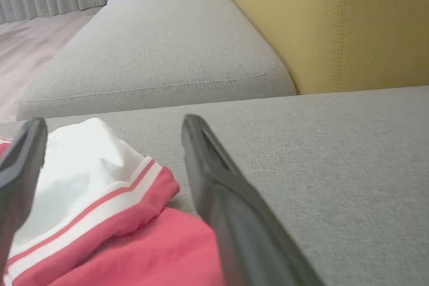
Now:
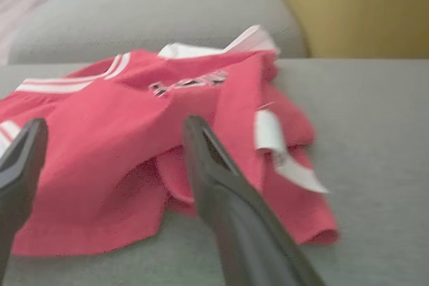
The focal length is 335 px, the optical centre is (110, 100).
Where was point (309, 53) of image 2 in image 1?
[298, 90]
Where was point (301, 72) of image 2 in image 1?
[285, 108]
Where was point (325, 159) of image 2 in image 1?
[309, 184]
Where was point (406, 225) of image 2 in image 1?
[384, 236]
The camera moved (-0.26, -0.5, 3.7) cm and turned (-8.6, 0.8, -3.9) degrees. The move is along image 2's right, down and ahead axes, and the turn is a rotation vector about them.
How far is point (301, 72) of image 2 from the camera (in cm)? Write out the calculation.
Match in image 1: (285, 108)
Lens distortion: small
With the camera's turn undone = (285, 108) rotated by (8.6, -0.8, 3.9) degrees = (281, 69)
Shift in x = 281 - 301 = -20 px
Pixels from centre = 281 - 110 = 171 px
Depth = (focal length · move right - pixels from centre · move ahead) / shift = (335 · (-0.26) - 171 · 3.7) / (-20) = (-87.1 - 632.7) / (-20) = -719.8 / (-20) = 36.0 cm
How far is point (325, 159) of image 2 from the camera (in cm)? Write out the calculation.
Match in image 1: (309, 184)
Lens distortion: small
With the camera's turn undone = (309, 184) rotated by (8.6, -0.8, 3.9) degrees = (293, 144)
Shift in x = 293 - 325 = -32 px
Pixels from centre = 293 - 110 = 183 px
Depth = (focal length · move right - pixels from centre · move ahead) / shift = (335 · (-0.26) - 183 · 3.7) / (-32) = (-87.1 - 677.1) / (-32) = -764.2 / (-32) = 23.9 cm
